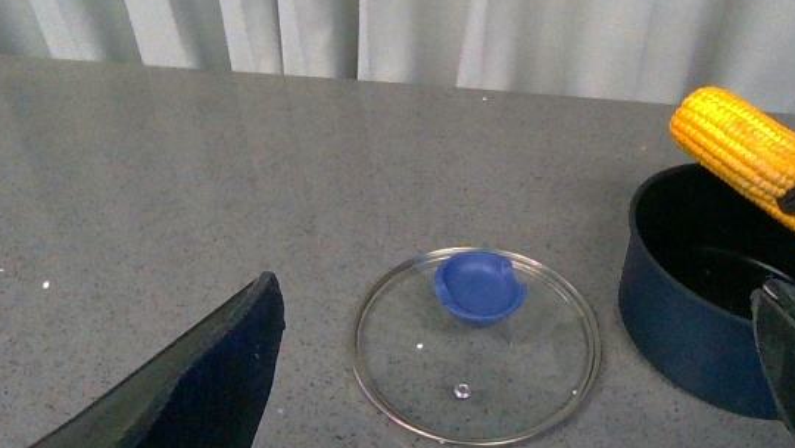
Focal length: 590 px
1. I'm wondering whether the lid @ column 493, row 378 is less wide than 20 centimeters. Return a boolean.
true
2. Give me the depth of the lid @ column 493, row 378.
The range from the camera to the lid @ column 493, row 378 is 375 millimeters.
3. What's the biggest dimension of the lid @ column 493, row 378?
The estimate for the length of the lid @ column 493, row 378 is 166 millimeters.
